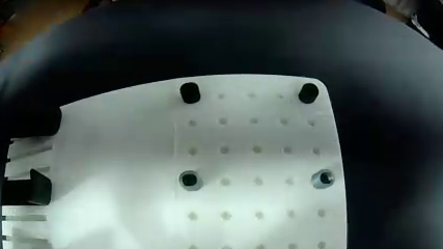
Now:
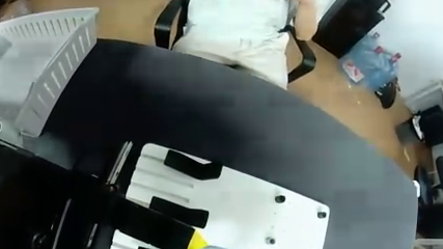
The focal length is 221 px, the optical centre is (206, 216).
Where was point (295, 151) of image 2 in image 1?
[211, 27]
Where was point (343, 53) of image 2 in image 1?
out of view
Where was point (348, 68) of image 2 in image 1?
out of view
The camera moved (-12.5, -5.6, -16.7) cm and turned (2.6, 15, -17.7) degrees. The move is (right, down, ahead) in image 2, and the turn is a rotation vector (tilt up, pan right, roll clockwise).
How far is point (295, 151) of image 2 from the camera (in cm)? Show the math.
Same point in image 1: (211, 27)
Lens distortion: too large to triangulate
Estimated depth ~ 32.1 cm
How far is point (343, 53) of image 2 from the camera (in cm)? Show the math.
Same point in image 1: out of view, so can't triangulate
Estimated depth ~ 127.3 cm
